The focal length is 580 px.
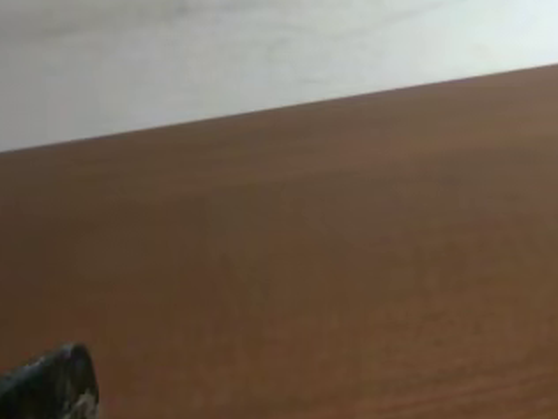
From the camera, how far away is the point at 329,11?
57.8 cm

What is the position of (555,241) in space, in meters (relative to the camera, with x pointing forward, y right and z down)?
(0.368, 0.188, 0.022)

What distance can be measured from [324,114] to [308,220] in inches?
7.37

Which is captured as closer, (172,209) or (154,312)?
(154,312)

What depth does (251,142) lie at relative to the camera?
1.934ft

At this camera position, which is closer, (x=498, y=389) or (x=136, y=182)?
(x=498, y=389)

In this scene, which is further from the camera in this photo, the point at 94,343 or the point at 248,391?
the point at 94,343

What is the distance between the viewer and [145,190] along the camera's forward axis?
559 mm

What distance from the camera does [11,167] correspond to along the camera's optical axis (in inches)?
26.19

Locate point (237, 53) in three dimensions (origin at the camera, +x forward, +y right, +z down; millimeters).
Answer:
(614, -42, -165)

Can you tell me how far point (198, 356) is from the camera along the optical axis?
0.368 m

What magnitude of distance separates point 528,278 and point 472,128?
207 mm

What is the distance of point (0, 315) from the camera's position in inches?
17.83

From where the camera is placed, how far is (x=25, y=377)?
0.086 meters

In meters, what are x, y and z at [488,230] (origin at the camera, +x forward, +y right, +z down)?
(0.394, 0.150, 0.016)

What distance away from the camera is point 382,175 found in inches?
19.12

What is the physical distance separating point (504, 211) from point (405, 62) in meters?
0.254

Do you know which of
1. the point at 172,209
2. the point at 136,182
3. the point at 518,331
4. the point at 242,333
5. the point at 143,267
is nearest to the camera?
the point at 518,331

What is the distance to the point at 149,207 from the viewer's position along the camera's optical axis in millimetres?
530

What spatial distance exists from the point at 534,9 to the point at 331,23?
0.214 metres

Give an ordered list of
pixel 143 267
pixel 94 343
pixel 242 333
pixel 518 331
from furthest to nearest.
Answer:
pixel 143 267, pixel 94 343, pixel 242 333, pixel 518 331

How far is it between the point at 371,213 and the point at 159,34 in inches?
12.29

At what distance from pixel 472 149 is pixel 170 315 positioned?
282 millimetres
